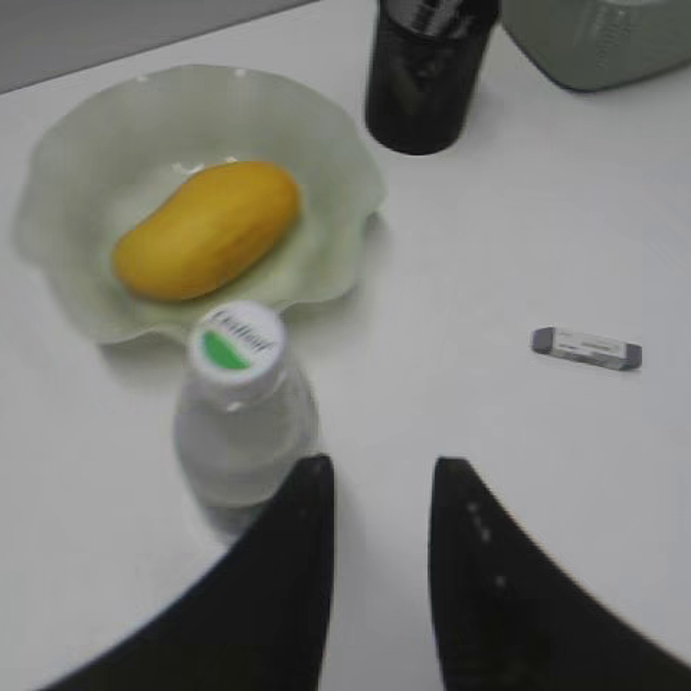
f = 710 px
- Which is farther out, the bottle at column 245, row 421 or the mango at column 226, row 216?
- the mango
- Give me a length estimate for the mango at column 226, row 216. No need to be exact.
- 5 inches
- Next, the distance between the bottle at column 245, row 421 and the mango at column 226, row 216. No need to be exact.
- 7 inches
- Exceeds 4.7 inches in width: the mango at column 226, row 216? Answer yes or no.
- no
